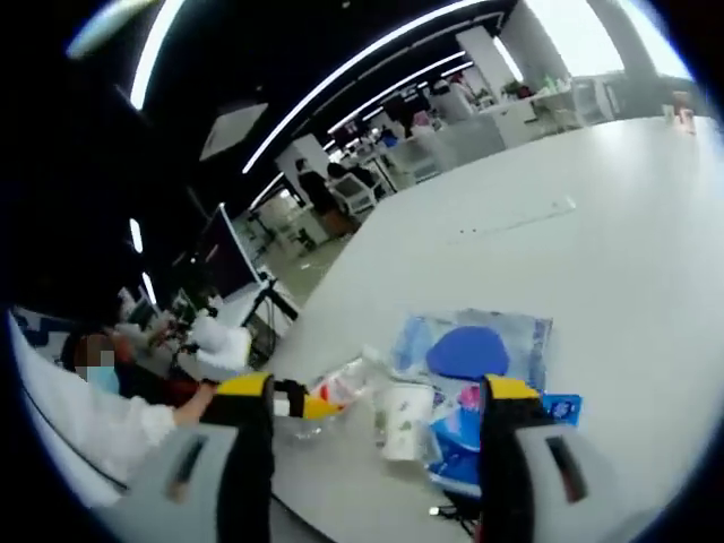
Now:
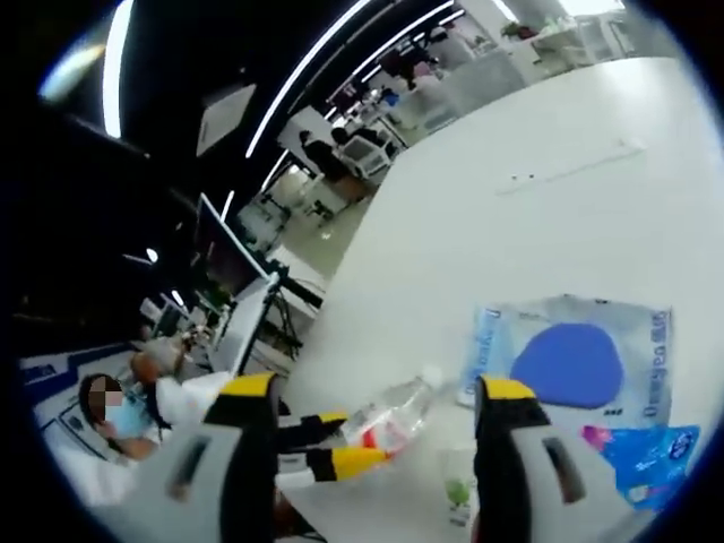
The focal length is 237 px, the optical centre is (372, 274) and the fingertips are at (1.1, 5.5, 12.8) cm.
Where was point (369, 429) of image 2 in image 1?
[324, 384]
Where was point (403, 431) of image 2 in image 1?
[349, 388]
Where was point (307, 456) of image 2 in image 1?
[288, 394]
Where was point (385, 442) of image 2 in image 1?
[335, 395]
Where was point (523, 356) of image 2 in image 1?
[436, 346]
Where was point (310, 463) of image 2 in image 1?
[289, 398]
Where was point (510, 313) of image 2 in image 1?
[431, 319]
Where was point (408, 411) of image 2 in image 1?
[353, 374]
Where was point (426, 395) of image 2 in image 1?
[366, 367]
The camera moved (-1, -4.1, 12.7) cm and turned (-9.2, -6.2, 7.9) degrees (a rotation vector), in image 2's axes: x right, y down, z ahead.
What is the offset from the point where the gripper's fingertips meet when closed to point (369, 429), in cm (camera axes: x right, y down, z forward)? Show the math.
Same point in image 1: (324, 384)
Lens distortion: too large to triangulate
Estimated depth ≈ 18.0 cm
Right of the camera ≈ -0.3 cm
Down from the camera ≈ 13.9 cm
Offset = (right, down, depth) - fingertips = (-0.3, 13.9, 18.0) - (1.1, 5.5, 12.8) = (-1.4, 8.4, 5.2) cm
If I closed now, would that point be between the fingertips? no
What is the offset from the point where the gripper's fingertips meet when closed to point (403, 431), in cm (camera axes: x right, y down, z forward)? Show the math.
Same point in image 1: (349, 388)
Lens distortion: too large to triangulate
Estimated depth ≈ 18.3 cm
Right of the camera ≈ 2.8 cm
Down from the camera ≈ 14.5 cm
Offset = (right, down, depth) - fingertips = (2.8, 14.5, 18.3) - (1.1, 5.5, 12.8) = (1.7, 9.0, 5.5) cm
If I closed now, would that point be between the fingertips? no
